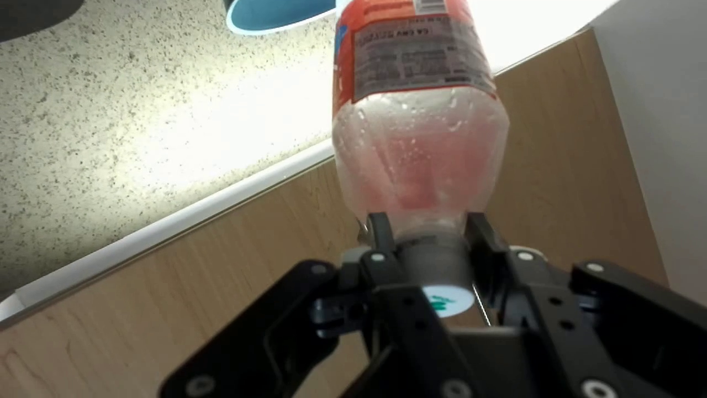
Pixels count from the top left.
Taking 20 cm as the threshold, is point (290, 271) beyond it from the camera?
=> no
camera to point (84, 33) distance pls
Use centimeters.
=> It's roughly 56.3 cm from the lens.
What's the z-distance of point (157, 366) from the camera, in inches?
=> Close to 13.0 in.
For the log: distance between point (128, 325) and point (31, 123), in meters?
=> Around 0.382 m.
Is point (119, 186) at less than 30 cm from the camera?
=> no
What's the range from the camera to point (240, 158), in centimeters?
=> Point (240, 158) sits about 66.1 cm away.
